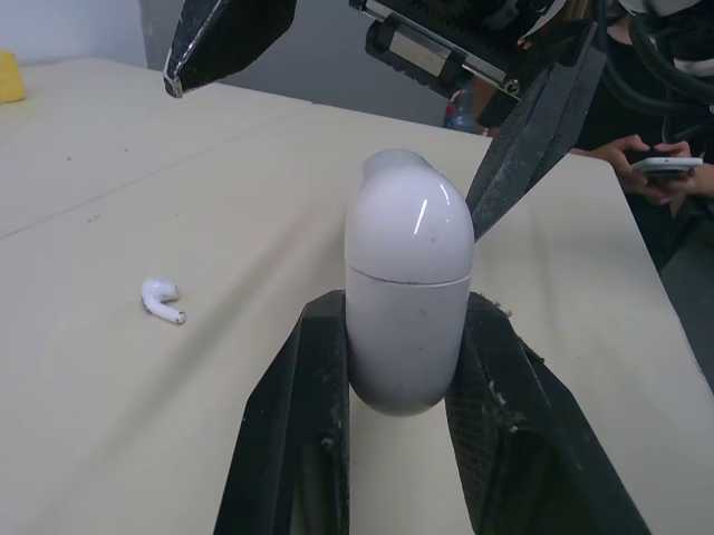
the surface at column 34, row 227 camera depth = 10.7 inches
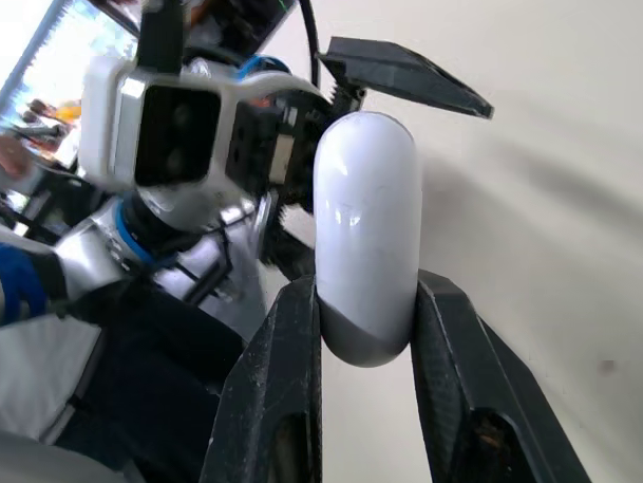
the surface at column 263, row 239 camera depth = 7.2 inches
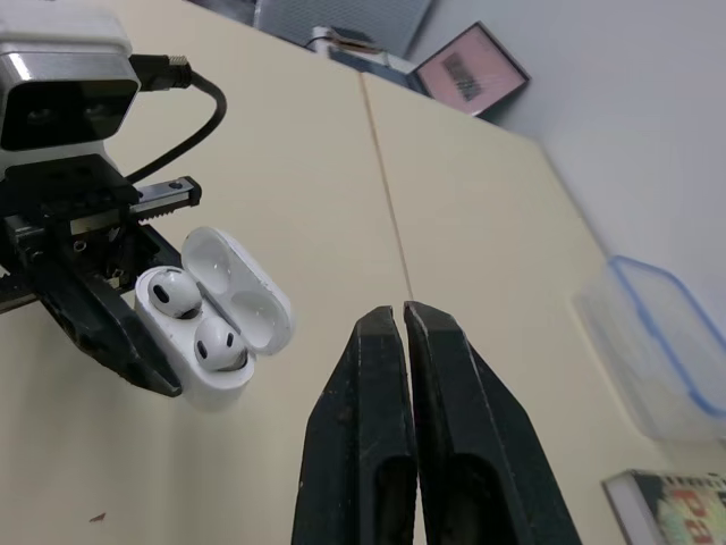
the surface at column 59, row 270 camera depth = 6.4 inches
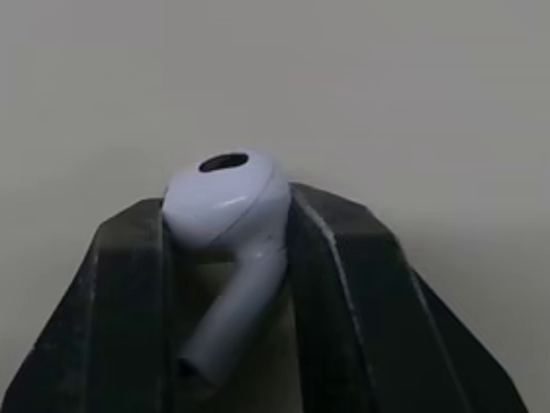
the surface at column 134, row 261 camera depth = 2.9 inches
